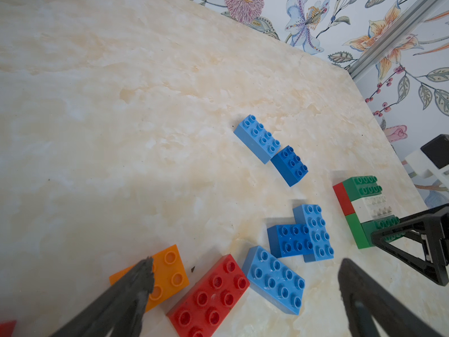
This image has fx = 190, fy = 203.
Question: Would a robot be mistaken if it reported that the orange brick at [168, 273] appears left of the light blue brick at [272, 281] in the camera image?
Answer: no

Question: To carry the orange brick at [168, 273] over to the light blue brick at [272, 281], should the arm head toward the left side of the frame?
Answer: no

